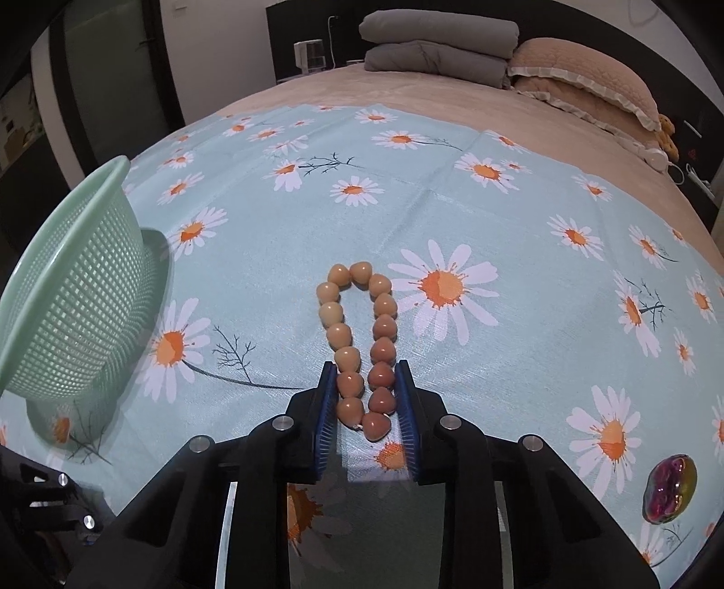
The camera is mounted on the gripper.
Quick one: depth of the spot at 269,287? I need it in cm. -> Around 14.7 cm
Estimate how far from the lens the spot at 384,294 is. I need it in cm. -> Around 13.4 cm
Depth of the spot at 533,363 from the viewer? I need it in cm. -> Around 11.4 cm
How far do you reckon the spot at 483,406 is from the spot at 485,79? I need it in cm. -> Around 112.4 cm
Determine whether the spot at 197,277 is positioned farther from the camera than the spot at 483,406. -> Yes
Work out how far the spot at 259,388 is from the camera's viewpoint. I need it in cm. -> Around 11.5 cm
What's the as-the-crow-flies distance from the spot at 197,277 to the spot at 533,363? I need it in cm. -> Around 19.5 cm
